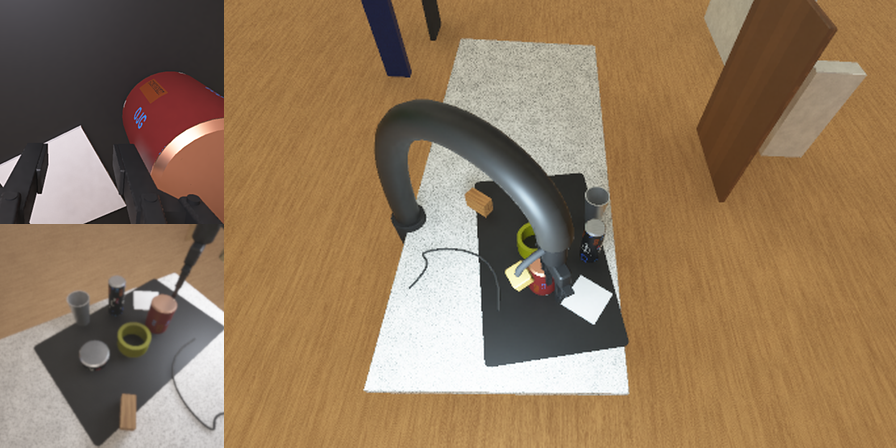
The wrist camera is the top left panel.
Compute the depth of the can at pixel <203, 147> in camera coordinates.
Looks like 143 millimeters.
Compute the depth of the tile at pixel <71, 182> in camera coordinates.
Looks like 266 millimeters.
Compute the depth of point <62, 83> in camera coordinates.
Looks like 236 millimeters.
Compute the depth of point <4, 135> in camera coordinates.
Looks like 247 millimeters.
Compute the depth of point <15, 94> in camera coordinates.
Looks like 235 millimeters.
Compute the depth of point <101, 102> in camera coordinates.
Looks like 246 millimeters.
